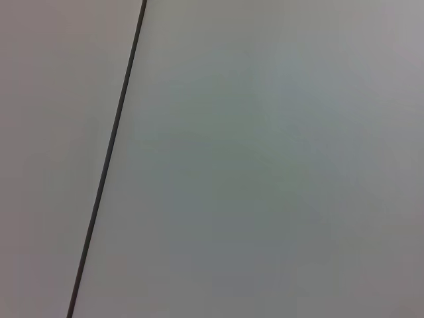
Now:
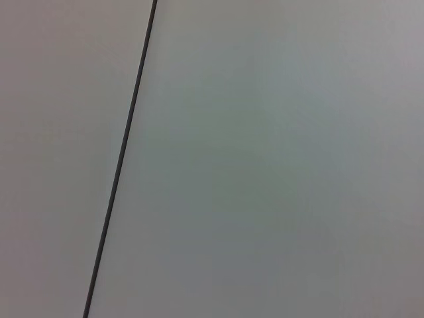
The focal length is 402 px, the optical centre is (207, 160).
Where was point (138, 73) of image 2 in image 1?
[128, 69]
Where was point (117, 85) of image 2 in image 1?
[106, 80]
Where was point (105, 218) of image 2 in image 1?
[92, 213]
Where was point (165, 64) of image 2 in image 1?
[155, 61]
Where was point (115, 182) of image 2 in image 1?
[103, 177]
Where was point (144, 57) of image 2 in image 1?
[133, 53]
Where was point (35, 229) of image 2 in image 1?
[21, 222]
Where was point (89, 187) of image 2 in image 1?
[76, 181]
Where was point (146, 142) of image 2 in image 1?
[134, 138]
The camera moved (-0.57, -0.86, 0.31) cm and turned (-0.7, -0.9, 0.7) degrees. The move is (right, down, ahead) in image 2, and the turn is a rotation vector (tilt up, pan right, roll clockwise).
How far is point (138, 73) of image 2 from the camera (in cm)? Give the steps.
Match in image 1: (128, 69)
Lens distortion: small
Without the rotation = (128, 69) rotated by (0.7, 0.9, -0.7) degrees = (133, 65)
Parallax in y = 65 - 73 = -8 px, too small to triangulate
Estimated depth ~ 41.8 cm
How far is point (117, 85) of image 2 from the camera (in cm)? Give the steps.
Match in image 1: (106, 80)
Lens distortion: small
Without the rotation = (106, 80) rotated by (0.7, 0.9, -0.7) degrees = (111, 76)
Parallax in y = 76 - 85 = -9 px, too small to triangulate
Estimated depth ~ 39.9 cm
